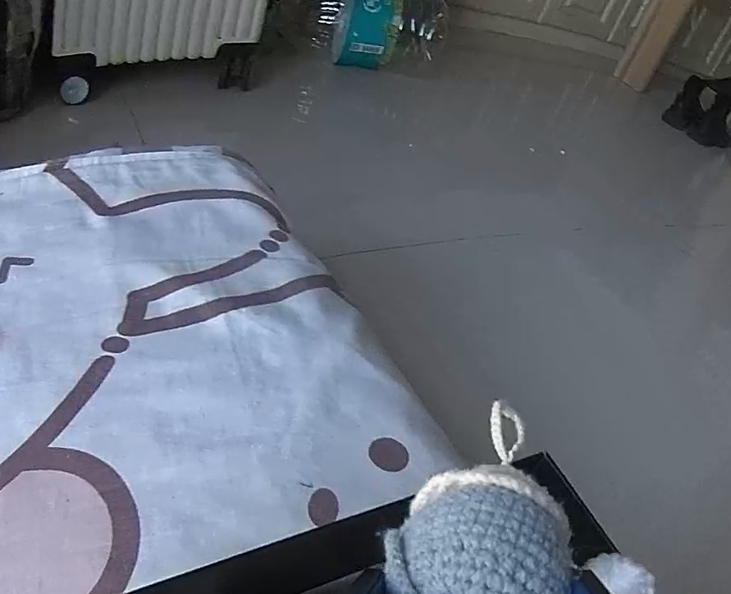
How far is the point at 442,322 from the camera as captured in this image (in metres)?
0.64

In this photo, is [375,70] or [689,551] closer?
[689,551]

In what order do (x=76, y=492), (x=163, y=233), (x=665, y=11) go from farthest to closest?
1. (x=665, y=11)
2. (x=163, y=233)
3. (x=76, y=492)

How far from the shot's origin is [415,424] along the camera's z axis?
0.987 ft

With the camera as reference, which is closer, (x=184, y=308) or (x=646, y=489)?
(x=184, y=308)

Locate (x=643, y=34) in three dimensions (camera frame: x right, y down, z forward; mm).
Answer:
(808, -879, 1671)

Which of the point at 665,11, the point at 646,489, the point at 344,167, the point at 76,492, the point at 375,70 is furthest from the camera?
the point at 665,11

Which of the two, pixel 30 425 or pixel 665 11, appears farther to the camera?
pixel 665 11

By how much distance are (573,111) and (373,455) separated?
1.25m

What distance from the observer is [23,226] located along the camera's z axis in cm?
35.0

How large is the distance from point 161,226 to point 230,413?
15.5cm

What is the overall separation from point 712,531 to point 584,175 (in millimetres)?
708

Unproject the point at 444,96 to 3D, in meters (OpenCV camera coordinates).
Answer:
(0.138, -0.399, 1.155)

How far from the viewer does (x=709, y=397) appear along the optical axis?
0.66 m

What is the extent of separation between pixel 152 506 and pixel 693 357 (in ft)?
2.29

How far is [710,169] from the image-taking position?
1.36m

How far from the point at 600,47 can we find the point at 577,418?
1.77 m

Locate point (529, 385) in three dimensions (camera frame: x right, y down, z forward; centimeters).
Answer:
(16.4, 8.7, 59.4)

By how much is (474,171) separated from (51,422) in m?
0.79

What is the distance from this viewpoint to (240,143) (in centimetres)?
84.4

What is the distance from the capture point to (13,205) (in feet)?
1.18

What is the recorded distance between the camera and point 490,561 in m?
0.12

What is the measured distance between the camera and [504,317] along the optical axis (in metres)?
0.67
